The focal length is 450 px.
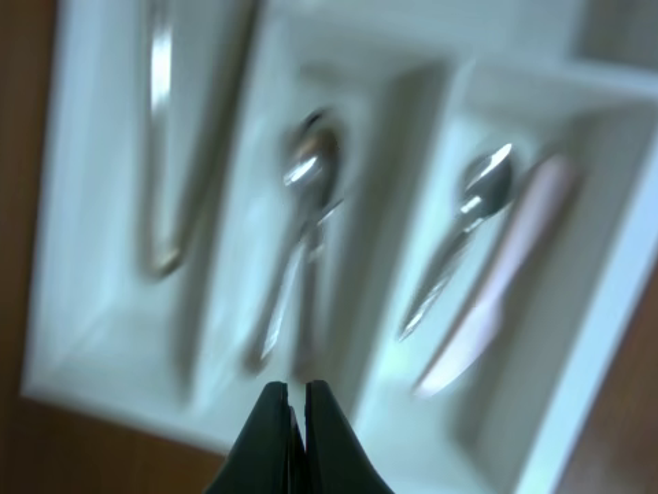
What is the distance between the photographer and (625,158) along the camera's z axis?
0.779ft

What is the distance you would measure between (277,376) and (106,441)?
16.2cm

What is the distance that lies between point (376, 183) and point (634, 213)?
13.6cm

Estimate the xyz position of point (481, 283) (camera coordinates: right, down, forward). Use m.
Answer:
(0.098, 0.023, 0.292)

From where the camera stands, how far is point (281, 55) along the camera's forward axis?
0.256m

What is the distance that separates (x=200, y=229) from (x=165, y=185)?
0.038 m

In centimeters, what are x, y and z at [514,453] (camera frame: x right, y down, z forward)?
(11.2, 12.4, 27.4)

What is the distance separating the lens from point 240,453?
6.3 cm

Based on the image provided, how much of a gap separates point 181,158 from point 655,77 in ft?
0.873

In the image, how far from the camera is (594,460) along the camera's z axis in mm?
311

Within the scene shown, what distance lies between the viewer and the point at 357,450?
0.213 feet

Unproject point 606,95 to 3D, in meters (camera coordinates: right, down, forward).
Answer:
(0.141, -0.077, 0.235)

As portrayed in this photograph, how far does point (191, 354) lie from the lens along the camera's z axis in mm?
312

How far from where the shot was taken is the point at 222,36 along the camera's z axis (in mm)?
276

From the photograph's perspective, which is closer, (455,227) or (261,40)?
(261,40)

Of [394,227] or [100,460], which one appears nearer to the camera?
[394,227]

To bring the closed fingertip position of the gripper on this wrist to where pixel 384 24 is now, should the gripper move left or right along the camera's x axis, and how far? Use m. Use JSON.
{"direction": "right", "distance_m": 0.035}

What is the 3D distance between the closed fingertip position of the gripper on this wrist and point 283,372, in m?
0.234

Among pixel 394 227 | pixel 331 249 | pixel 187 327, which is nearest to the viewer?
pixel 394 227

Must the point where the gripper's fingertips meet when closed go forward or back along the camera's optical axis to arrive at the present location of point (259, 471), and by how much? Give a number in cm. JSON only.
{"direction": "back", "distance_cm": 3.6}

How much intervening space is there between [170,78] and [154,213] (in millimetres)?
90

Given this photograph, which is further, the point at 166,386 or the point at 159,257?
the point at 159,257

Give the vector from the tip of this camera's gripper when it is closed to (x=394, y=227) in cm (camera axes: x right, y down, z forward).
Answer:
(4.6, -4.6, 17.8)

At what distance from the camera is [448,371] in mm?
305

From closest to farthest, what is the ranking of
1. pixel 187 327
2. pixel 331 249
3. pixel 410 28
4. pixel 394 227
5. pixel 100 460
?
1. pixel 410 28
2. pixel 394 227
3. pixel 331 249
4. pixel 187 327
5. pixel 100 460

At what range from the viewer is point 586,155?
0.264 m

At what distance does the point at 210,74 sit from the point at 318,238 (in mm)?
126
